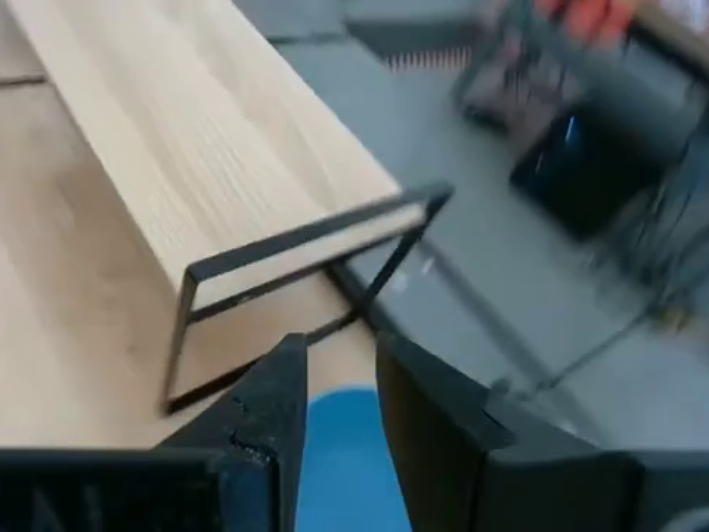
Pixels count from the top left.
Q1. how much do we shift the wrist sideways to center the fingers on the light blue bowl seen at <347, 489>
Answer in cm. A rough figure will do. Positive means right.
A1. 3

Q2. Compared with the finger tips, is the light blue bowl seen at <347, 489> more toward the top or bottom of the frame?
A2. bottom

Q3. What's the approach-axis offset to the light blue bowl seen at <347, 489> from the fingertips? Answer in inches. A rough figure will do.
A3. 7

